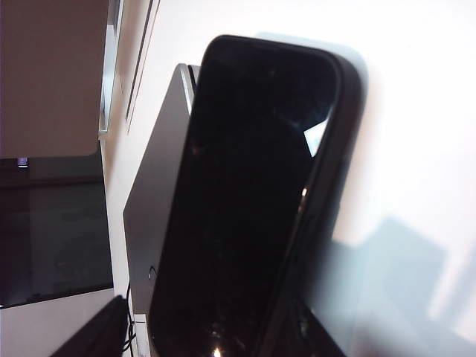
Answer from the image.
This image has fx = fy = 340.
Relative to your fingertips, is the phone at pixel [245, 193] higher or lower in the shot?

higher

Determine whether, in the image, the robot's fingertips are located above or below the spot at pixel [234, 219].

below

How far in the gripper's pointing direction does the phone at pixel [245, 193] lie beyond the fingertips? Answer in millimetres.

41 millimetres

